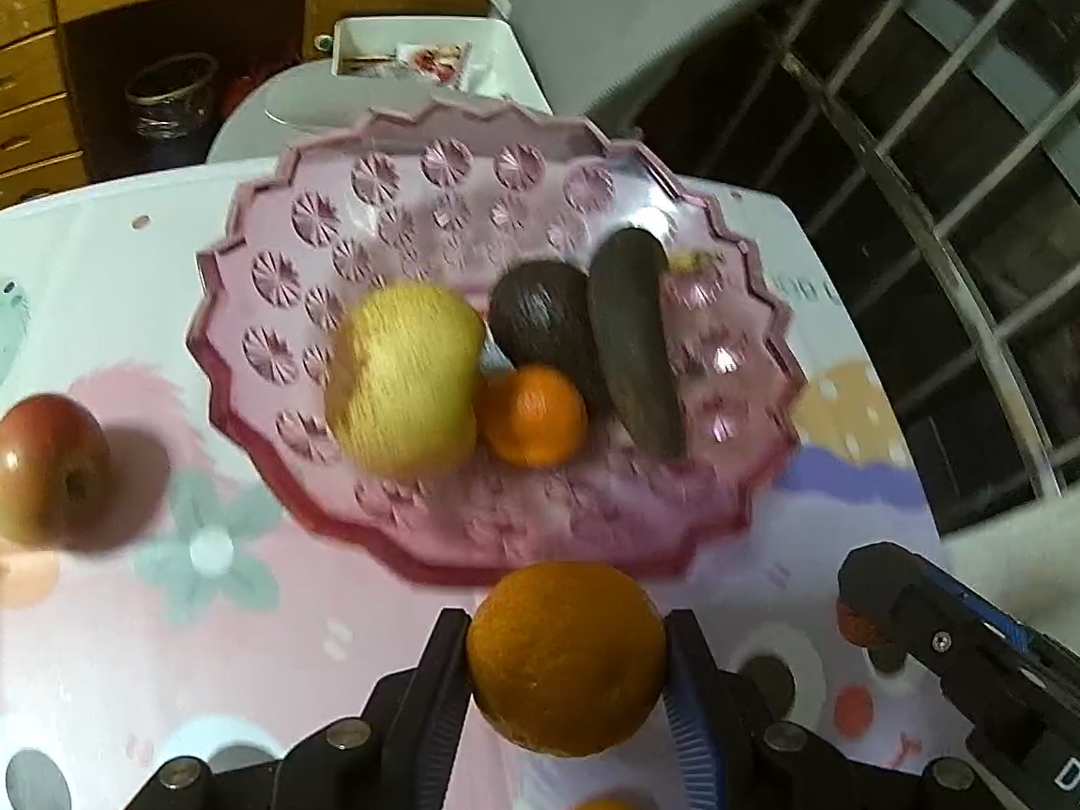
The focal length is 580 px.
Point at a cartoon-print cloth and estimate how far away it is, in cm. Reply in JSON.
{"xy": [214, 631], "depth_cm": 20.9}
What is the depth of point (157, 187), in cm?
27.9
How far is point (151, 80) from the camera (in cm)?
85.8
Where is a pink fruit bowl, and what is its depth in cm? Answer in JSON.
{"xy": [448, 194], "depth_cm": 29.5}
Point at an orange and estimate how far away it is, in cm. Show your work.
Location: (569, 639)
Edge pixels: (467, 659), (665, 659)
Apparent size = 665 − 467 = 198 px
True size ≈ 3.7 cm
Depth = focal length × true size ÷ apparent size = 580 × 3.7 ÷ 198 = 10.8 cm
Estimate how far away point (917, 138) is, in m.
0.42
